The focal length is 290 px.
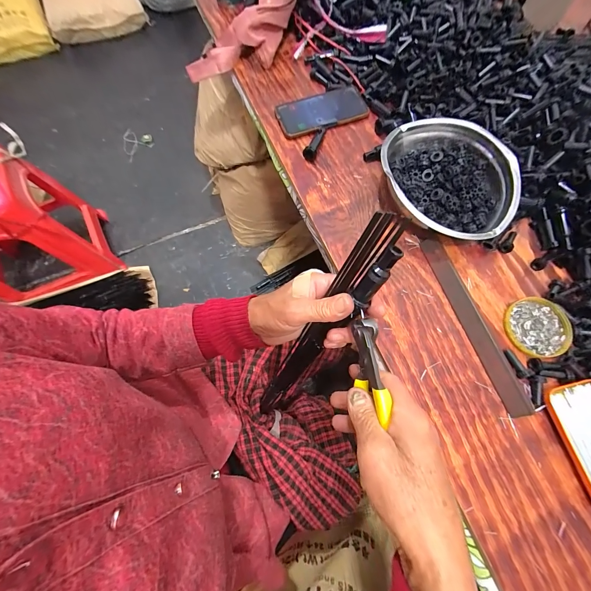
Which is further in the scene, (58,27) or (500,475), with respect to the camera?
(58,27)

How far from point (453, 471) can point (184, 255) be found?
126.5 centimetres

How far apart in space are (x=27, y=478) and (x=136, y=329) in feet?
0.609

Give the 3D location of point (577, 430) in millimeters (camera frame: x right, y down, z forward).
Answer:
(367, 176, 376)

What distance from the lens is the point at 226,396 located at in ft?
1.579

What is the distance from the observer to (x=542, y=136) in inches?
18.24

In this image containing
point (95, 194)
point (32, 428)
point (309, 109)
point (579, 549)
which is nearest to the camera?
point (32, 428)

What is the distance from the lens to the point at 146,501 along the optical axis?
0.216 metres

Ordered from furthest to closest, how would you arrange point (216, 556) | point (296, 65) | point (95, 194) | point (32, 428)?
1. point (95, 194)
2. point (296, 65)
3. point (216, 556)
4. point (32, 428)

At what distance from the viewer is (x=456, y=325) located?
417 millimetres

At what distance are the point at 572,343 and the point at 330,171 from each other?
43.9 cm

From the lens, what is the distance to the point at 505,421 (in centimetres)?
37.5

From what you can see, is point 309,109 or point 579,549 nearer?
point 579,549

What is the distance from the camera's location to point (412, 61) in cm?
52.8

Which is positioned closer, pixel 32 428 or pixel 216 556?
pixel 32 428

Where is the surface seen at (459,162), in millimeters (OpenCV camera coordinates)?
(261, -212, 461)

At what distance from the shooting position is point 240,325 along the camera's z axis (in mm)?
306

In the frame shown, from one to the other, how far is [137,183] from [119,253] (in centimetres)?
39.1

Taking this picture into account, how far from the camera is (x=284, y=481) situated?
17.23 inches

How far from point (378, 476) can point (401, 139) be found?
49.4cm

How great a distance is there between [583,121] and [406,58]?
1.006ft

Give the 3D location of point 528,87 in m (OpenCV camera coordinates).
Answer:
(0.399, -0.356, 0.495)

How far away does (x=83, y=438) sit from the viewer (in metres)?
0.192
